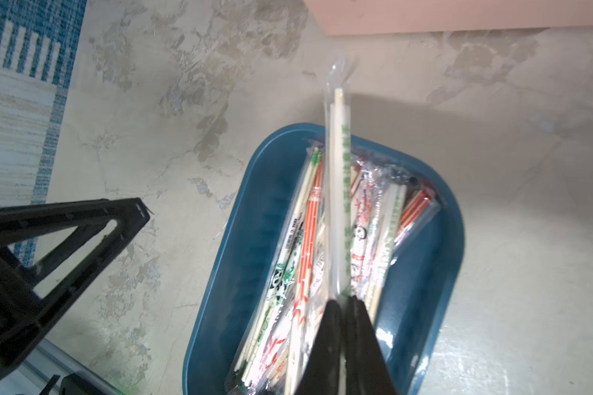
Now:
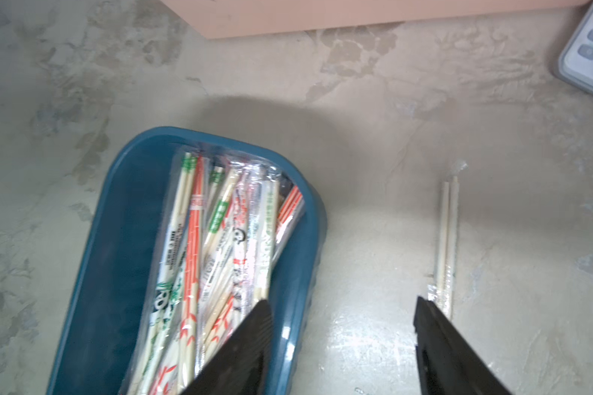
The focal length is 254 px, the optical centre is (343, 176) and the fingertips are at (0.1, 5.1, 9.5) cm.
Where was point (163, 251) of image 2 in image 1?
[285, 236]
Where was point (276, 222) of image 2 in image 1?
[398, 226]
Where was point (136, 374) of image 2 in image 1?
[248, 338]
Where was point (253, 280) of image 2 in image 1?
[369, 277]
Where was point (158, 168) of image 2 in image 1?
[289, 159]
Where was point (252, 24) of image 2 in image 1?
[380, 24]
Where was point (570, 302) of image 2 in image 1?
out of view
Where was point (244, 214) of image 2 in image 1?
[368, 214]
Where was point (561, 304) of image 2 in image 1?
out of view
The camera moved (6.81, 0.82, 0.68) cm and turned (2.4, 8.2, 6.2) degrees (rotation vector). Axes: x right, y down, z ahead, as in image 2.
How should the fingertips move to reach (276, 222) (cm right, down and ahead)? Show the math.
Match in image 1: (398, 226)
Lens distortion: small
Without the rotation = (398, 226) rotated by (-2.4, -8.2, -6.2) degrees = (367, 232)
Disparity in x = 367 - 276 = 91 px
Pixels from centre = 367 - 343 = 24 px
Depth = (focal length × move right - pixels from centre × move ahead) / disparity = (254 × 6.81 - 24 × 0.68) / 91 = (1729.74 - 16.32) / 91 = 1713.42 / 91 = 18.8 cm
Right of the camera ≈ -5.0 cm
Down from the camera ≈ 3.2 cm
Offset = (right, down, depth) - fingertips = (-5.0, 3.2, 18.8) - (0.1, 5.1, 9.5) = (-5.1, -1.9, 9.3) cm
If I closed now, would that point be between the fingertips? no
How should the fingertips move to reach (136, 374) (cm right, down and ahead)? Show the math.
Match in image 1: (248, 338)
Lens distortion: small
Without the rotation = (248, 338) rotated by (-2.4, -8.2, -6.2) degrees = (221, 377)
Disparity in x = 221 - 136 = 85 px
Pixels from centre = 221 - 343 = -122 px
Depth = (focal length × move right - pixels from centre × move ahead) / disparity = (254 × 6.81 - (-122) × 0.68) / 85 = (1729.74 - (-82.96)) / 85 = 1812.7 / 85 = 21.3 cm
Right of the camera ≈ -17.5 cm
Down from the camera ≈ 15.5 cm
Offset = (right, down, depth) - fingertips = (-17.5, 15.5, 21.3) - (0.1, 5.1, 9.5) = (-17.6, 10.4, 11.8) cm
If I closed now, would that point be between the fingertips? no
